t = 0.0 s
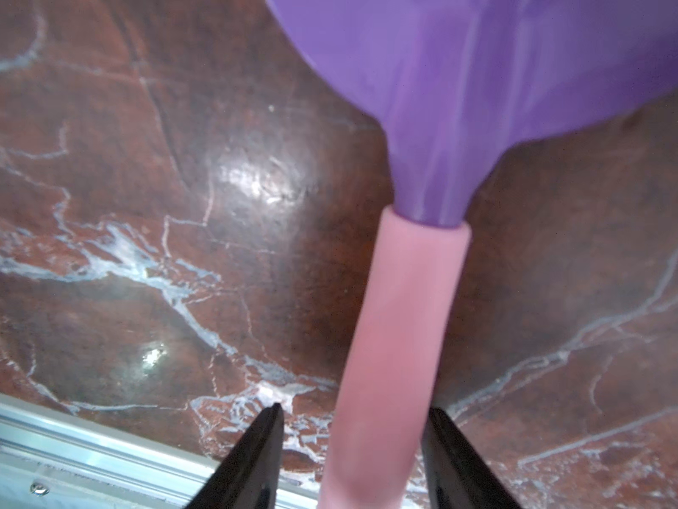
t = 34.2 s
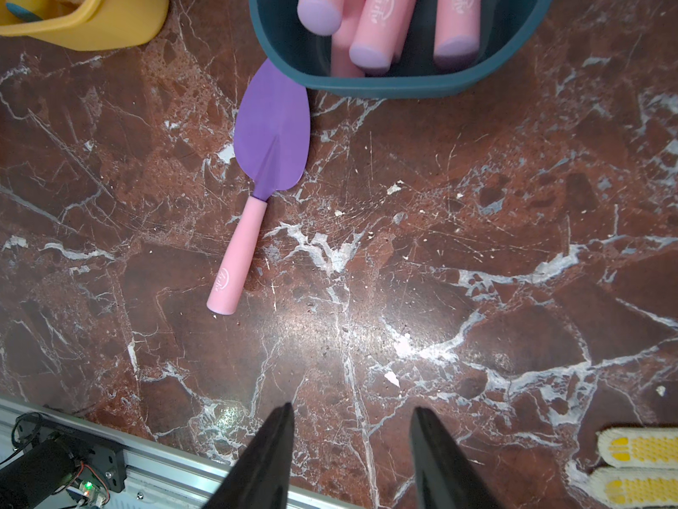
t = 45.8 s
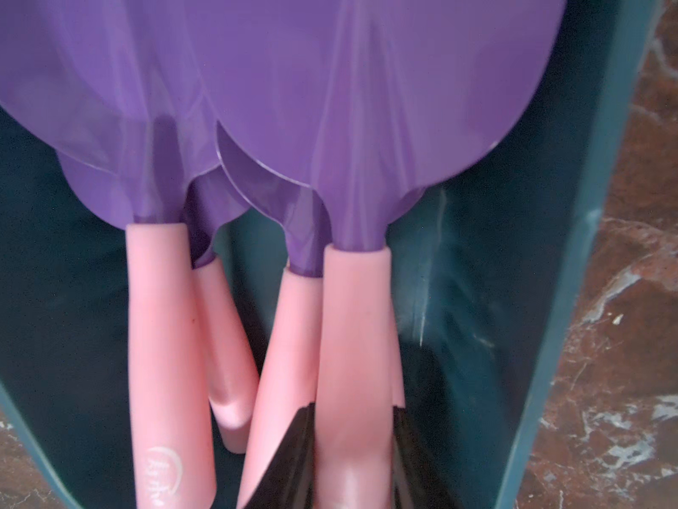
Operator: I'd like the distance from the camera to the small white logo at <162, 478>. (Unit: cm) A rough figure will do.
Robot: 10 centimetres
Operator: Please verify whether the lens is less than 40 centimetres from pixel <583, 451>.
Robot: yes
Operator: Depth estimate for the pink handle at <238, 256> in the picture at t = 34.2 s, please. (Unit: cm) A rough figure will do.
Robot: 26 centimetres
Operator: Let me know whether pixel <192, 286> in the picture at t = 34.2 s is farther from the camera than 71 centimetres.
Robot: no
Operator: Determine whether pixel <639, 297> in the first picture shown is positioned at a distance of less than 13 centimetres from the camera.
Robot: yes
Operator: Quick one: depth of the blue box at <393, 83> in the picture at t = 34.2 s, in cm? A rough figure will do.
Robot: 16 centimetres
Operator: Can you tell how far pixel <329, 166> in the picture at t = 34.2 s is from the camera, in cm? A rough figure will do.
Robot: 25 centimetres
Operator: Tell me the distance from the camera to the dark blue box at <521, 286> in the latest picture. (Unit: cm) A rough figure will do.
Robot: 8 centimetres
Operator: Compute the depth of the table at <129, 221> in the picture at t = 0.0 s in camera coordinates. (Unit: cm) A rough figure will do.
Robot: 8 centimetres
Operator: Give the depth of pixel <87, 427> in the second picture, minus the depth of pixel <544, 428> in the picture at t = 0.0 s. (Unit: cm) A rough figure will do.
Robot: 32 centimetres
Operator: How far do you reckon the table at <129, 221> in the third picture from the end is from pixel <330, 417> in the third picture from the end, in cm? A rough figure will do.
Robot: 9 centimetres
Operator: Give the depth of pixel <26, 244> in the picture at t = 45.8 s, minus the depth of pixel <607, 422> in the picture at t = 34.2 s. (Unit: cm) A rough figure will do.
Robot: -12 centimetres
